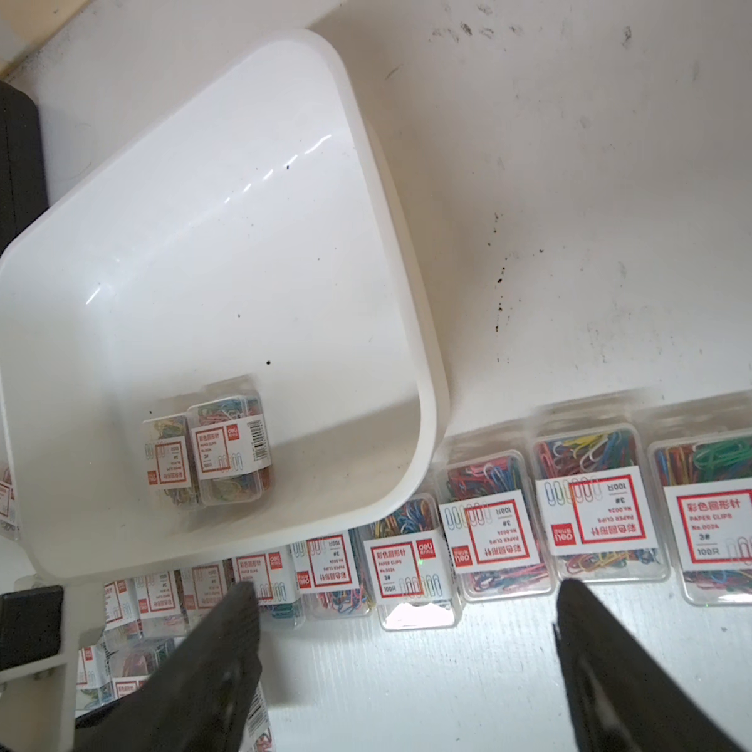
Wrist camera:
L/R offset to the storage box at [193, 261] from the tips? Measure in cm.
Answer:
Roughly 17.1 centimeters left.
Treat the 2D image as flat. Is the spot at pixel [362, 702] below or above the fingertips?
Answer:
The spot at pixel [362, 702] appears below the fingertips in the 2D image.
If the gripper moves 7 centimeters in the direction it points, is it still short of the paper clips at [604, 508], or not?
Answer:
Yes.
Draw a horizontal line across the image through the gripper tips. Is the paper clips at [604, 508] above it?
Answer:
Yes.
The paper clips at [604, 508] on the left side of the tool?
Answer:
No.
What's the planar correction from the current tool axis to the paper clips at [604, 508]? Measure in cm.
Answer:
You'd move 9.6 centimeters right and 5.8 centimeters down.
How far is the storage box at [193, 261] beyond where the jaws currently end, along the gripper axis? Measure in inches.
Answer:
That'd be 10.9 inches.
